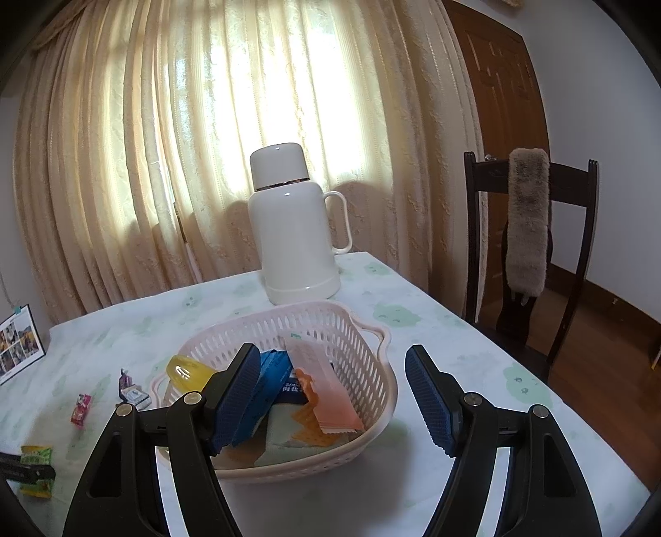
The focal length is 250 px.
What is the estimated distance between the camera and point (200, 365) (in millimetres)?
169

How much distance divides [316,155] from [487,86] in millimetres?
1191

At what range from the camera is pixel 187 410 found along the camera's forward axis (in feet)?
0.211

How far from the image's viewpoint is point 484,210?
103.9 cm

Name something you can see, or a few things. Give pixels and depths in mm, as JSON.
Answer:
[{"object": "blue pack", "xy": [275, 374], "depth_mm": 177}, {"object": "white thermos", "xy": [296, 227], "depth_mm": 348}, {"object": "yellow jelly cup", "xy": [186, 372], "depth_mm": 161}, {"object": "dark chair", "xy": [472, 234], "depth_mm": 655}, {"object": "orange sachet", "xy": [326, 397], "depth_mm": 155}, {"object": "pink basket", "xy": [372, 343], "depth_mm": 172}]

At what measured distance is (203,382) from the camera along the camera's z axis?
16.1cm

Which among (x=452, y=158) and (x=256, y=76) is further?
(x=452, y=158)

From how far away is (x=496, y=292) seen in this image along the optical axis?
1420 mm

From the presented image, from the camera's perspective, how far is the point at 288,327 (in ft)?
0.782

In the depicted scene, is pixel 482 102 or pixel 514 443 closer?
pixel 514 443

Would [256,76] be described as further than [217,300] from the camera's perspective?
Yes

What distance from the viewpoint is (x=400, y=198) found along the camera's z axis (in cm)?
96.3

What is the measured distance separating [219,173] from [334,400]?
89.5 centimetres

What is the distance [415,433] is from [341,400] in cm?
6.8

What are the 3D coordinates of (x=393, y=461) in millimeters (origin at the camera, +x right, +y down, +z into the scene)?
(44, 129, 143)

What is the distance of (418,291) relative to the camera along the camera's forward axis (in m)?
0.376

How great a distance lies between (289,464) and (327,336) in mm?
146

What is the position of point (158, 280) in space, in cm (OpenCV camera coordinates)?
(-65.9, 0.4, 81.2)
